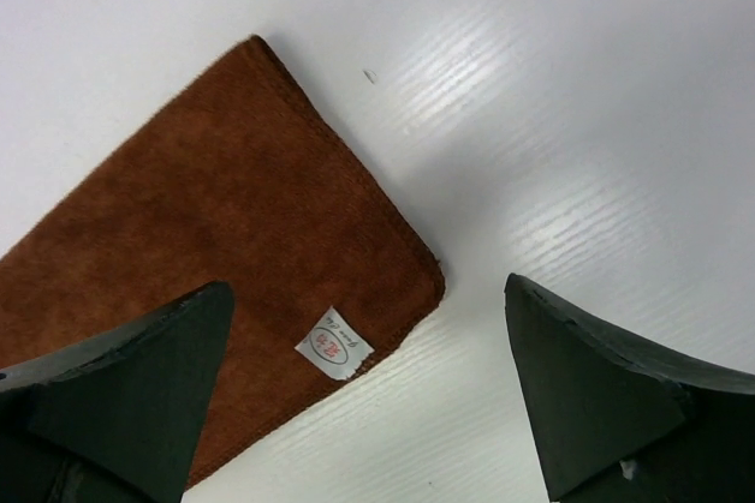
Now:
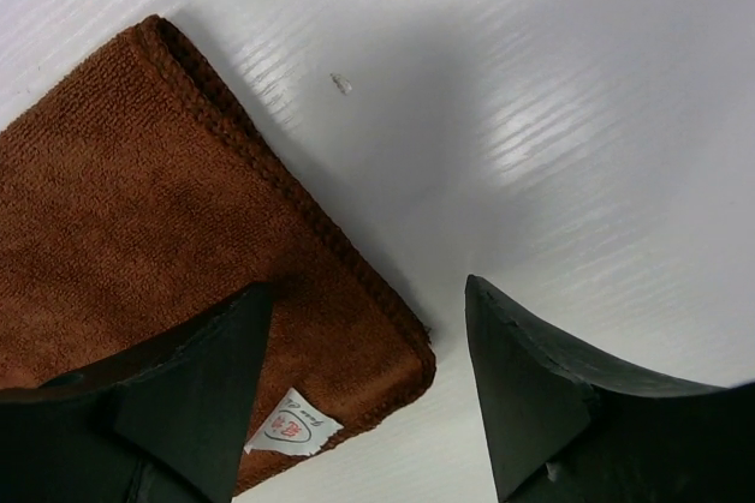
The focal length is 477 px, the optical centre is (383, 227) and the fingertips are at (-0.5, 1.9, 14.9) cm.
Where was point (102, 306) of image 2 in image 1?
[199, 242]
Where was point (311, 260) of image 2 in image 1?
[349, 197]
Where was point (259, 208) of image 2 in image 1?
[314, 158]
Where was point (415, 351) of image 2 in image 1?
[428, 273]
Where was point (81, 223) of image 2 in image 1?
[193, 179]
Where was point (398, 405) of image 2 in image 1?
[417, 320]
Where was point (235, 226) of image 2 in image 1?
[296, 174]
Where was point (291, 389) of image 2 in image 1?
[332, 308]
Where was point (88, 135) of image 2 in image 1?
[208, 108]
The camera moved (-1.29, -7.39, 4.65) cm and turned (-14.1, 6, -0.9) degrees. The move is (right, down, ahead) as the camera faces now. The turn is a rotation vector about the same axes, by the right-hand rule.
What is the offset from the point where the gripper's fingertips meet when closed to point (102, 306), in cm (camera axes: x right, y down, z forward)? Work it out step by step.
Same point in image 1: (199, 242)
Lens distortion: small
Corrected for the turn = (199, 242) rotated by (14.1, -6, 0.9) degrees = (134, 117)
Shift in y = 117 - 306 = -189 px
Pixels from centre = 117 - 227 = -110 px
Depth = (focal length * move down - pixels from centre * move ahead) / shift = (477 * (-7.39) - (-110) * 4.65) / (-189) = (-3525.03 - (-511.5)) / (-189) = -3013.53 / (-189) = 15.9 cm
Right of the camera = (x - centre x) * depth / focal length = (102 - 383) * 15.9 / 477 = -9.4 cm
Down from the camera = (y - centre y) * depth / focal length = (306 - 227) * 15.9 / 477 = 2.6 cm
Offset = (right, down, depth) - fingertips = (-9.4, 2.6, 15.9) - (-0.5, 1.9, 14.9) = (-8.9, 0.7, 1.0) cm
Would the fingertips close on that exact spot? no
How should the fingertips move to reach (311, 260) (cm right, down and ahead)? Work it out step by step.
Same point in image 1: (349, 197)
Lens distortion: small
Corrected for the turn = (349, 197) rotated by (14.1, -6, 0.9) degrees = (297, 72)
Shift in y = 72 - 260 = -188 px
Pixels from centre = 72 - 227 = -155 px
Depth = (focal length * move down - pixels from centre * move ahead) / shift = (477 * (-7.39) - (-155) * 4.65) / (-188) = (-3525.03 - (-720.75)) / (-188) = -2804.28 / (-188) = 14.9 cm
Right of the camera = (x - centre x) * depth / focal length = (311 - 383) * 14.9 / 477 = -2.2 cm
Down from the camera = (y - centre y) * depth / focal length = (260 - 227) * 14.9 / 477 = 1.0 cm
Offset = (right, down, depth) - fingertips = (-2.2, 1.0, 14.9) - (-0.5, 1.9, 14.9) = (-1.7, -0.9, 0.0) cm
Would the fingertips close on that exact spot? maybe
